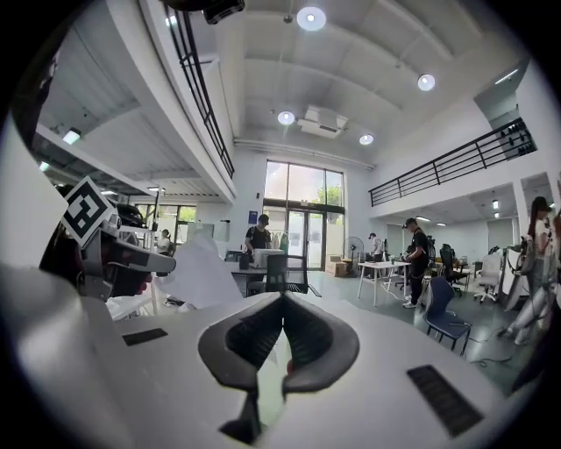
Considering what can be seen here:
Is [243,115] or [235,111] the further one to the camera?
[243,115]

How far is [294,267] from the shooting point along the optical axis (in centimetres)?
164.5

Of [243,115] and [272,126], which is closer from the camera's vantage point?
[243,115]

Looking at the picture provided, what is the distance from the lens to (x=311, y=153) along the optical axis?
5570 mm

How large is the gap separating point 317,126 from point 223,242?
574.3 centimetres

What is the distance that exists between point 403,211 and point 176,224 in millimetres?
9426

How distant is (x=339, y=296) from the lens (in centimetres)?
284.6

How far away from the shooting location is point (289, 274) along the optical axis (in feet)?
5.20

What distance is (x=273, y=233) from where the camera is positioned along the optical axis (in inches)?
204.37

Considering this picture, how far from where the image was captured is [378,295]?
8.902 feet

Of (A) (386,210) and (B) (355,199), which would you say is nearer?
(A) (386,210)

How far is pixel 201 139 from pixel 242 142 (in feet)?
12.15

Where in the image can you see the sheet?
(202, 273)

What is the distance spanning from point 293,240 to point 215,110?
523.2cm

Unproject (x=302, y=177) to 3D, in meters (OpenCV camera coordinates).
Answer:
(0.937, -2.217, 5.902)

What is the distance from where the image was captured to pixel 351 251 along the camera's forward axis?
508.7 centimetres

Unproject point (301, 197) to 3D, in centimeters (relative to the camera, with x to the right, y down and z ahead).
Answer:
(85.6, -122.4, 575.1)

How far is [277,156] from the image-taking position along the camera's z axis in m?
5.58
